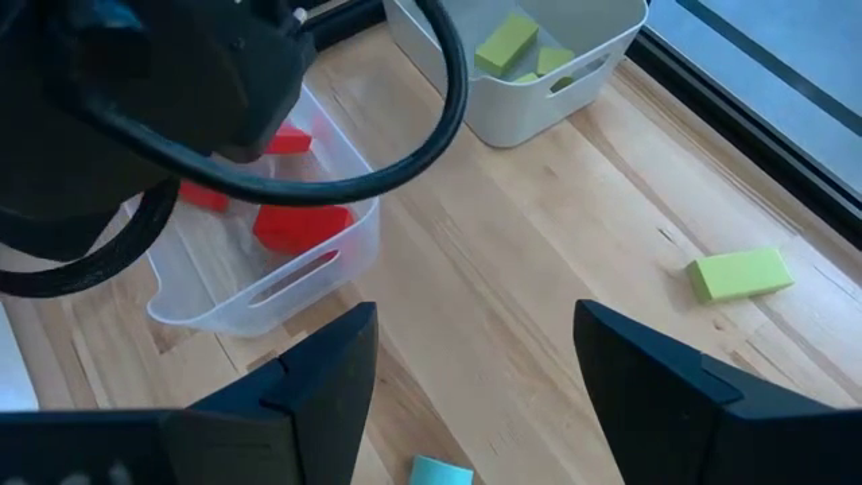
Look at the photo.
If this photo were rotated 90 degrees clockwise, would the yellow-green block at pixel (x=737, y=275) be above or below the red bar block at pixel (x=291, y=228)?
Below

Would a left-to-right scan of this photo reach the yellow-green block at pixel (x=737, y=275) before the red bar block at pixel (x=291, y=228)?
No

